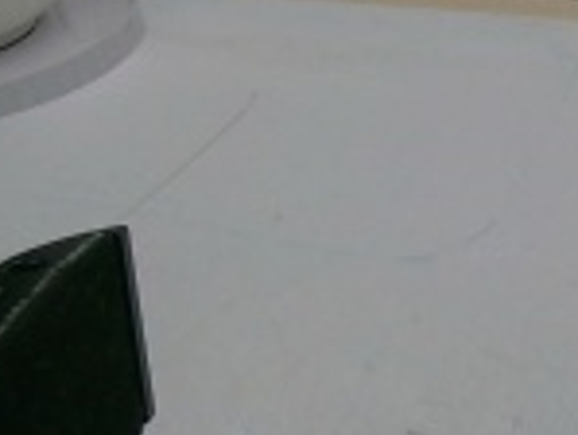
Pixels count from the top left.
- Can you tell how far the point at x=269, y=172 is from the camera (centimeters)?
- Approximately 32.8 centimeters.
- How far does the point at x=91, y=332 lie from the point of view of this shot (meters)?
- It's roughly 0.088 meters from the lens.
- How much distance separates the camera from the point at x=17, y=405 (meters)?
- Approximately 0.075 meters.
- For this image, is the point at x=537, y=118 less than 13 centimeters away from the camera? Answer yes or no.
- no
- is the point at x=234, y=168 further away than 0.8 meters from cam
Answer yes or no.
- no
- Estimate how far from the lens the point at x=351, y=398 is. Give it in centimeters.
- It's roughly 22.6 centimeters from the lens.
